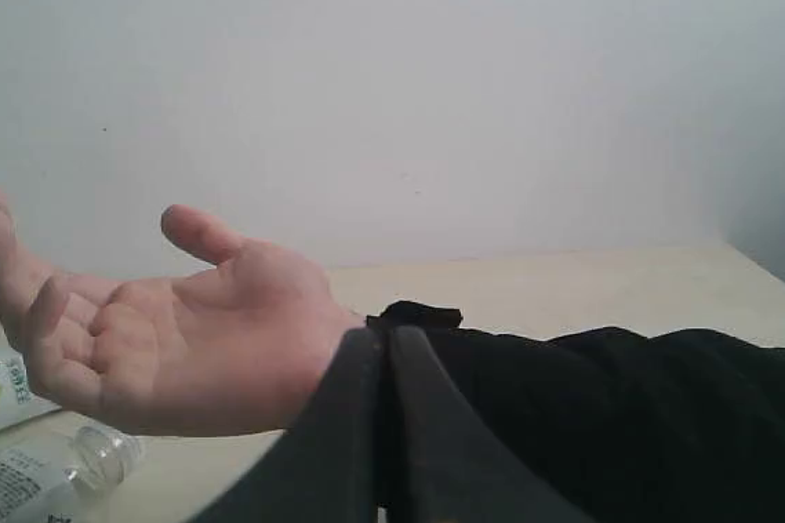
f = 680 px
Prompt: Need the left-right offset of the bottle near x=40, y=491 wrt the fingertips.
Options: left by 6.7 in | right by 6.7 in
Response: left by 6.7 in

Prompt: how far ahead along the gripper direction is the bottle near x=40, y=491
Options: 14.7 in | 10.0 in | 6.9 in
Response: 6.9 in

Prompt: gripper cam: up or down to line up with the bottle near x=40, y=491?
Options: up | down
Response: down

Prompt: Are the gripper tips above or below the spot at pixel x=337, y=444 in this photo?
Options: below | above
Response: above

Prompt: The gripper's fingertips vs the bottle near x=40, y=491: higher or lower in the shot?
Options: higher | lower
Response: higher

